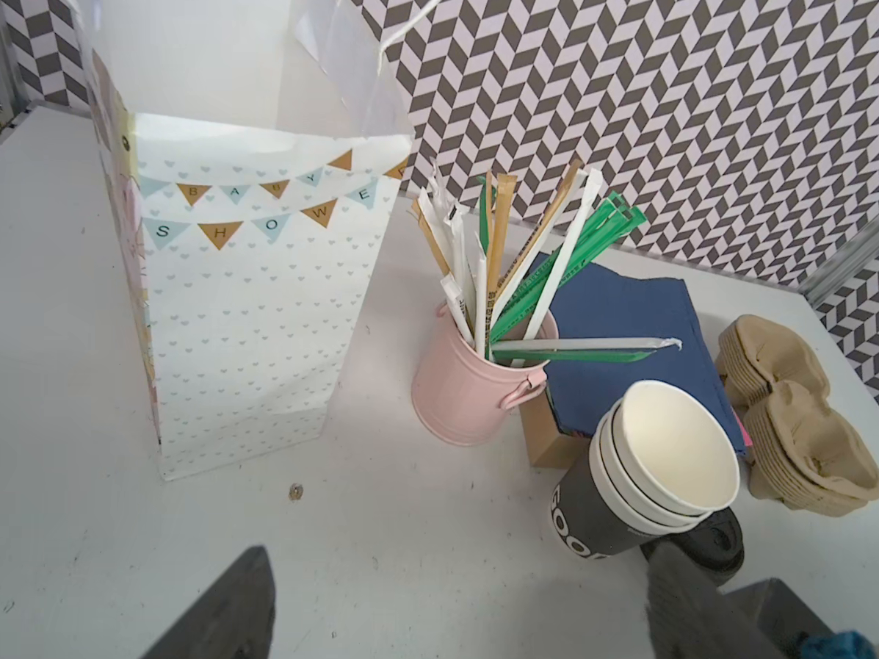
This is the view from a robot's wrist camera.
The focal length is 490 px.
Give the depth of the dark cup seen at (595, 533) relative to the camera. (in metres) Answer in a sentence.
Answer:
It's 0.36 m away.
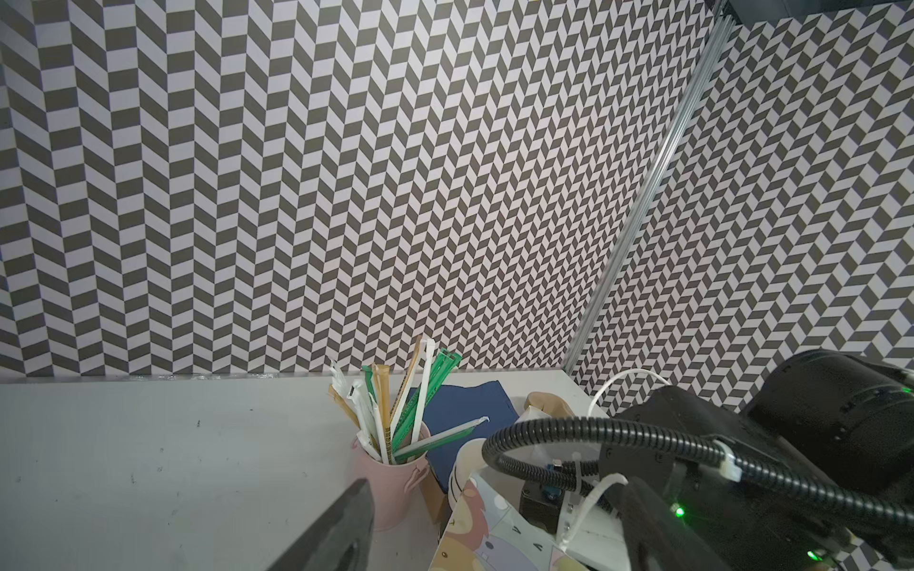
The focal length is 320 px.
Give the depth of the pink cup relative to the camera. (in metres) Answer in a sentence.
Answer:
It's 0.40 m away.
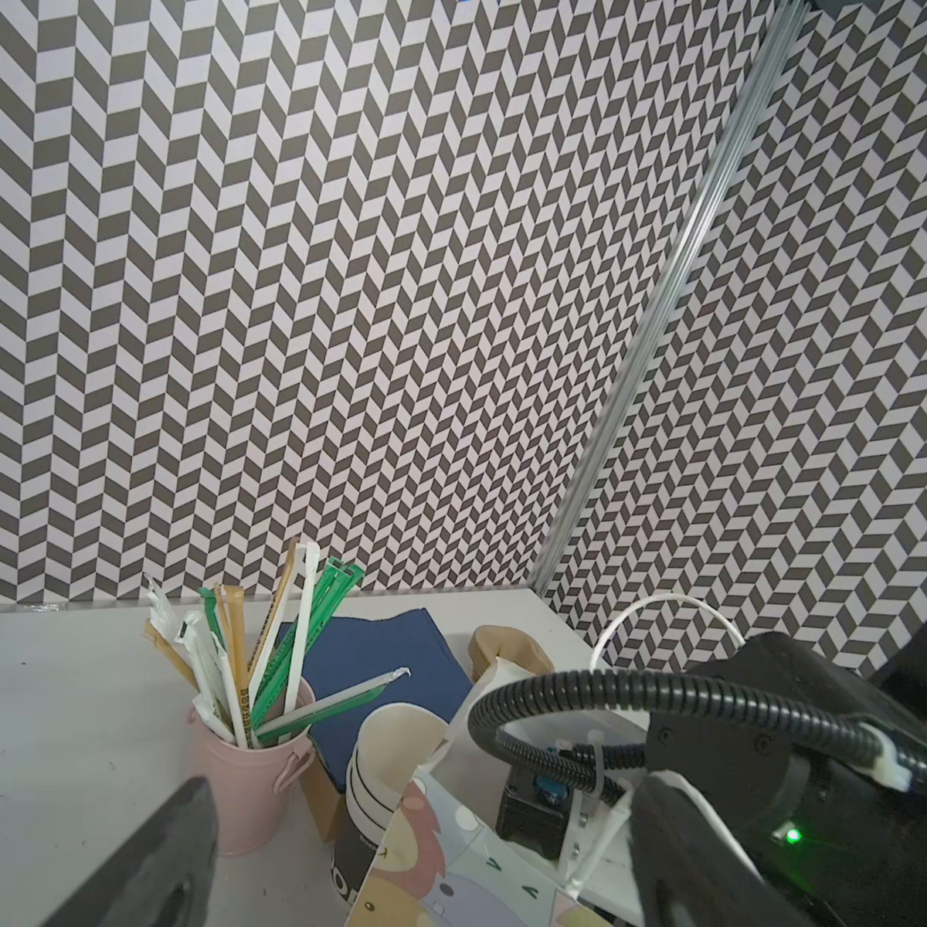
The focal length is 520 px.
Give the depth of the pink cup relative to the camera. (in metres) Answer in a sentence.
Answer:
It's 0.40 m away.
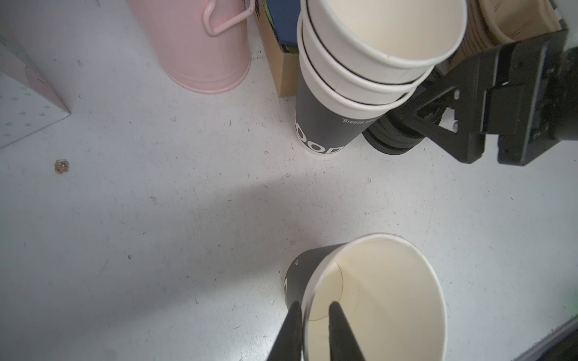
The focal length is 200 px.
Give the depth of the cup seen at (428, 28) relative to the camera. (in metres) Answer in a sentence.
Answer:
It's 0.11 m away.
